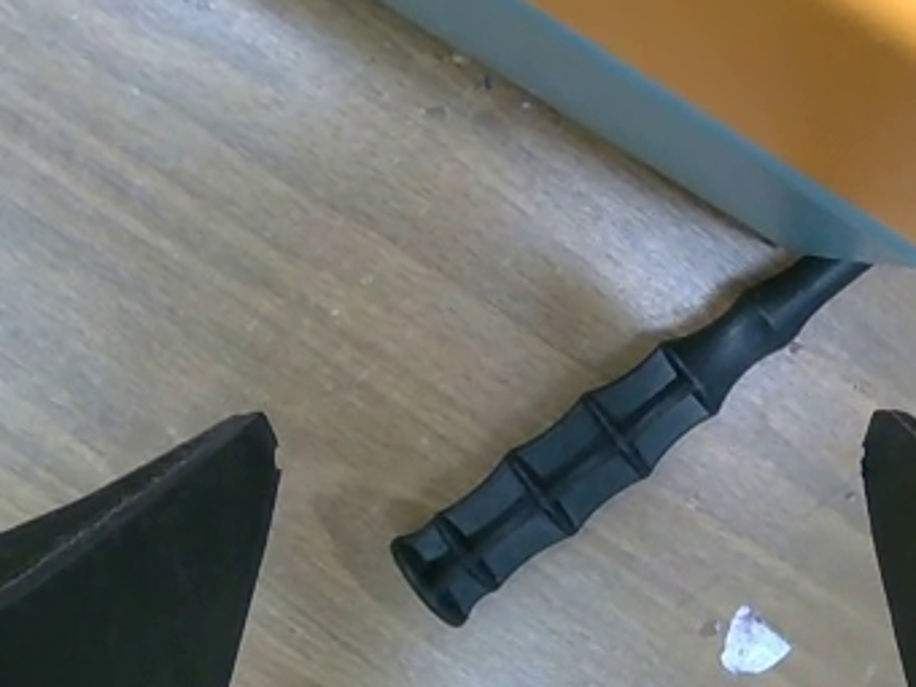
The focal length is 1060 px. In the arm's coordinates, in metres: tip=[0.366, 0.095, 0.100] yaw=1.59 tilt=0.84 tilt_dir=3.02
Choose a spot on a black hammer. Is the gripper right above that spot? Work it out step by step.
Black hammer: at (588, 451)
Where the gripper would land: (520, 374)
Offset right in the picture ≈ 0.014 m
Offset up in the picture ≈ -0.016 m
Picture right, in the arm's axes = (cos(yaw), sin(yaw)) = (cos(1.59), sin(1.59)) = (-0.019, 1.000)
Picture up, in the arm's axes = (-sin(yaw), cos(yaw)) = (-1.000, -0.019)
Move = offset right × picture right + offset up × picture up = 0.014 × (-0.019, 1.000) + (-0.016) × (-1.000, -0.019) = (0.016, 0.014) m
Target = tip + move = (0.366, 0.095) + (0.016, 0.014) = (0.382, 0.109) m
Length of the move = √(0.016² + 0.014²) = 0.021 m
Lined up (within 0.02 m)? 0.021 ≥ 0.02, so no
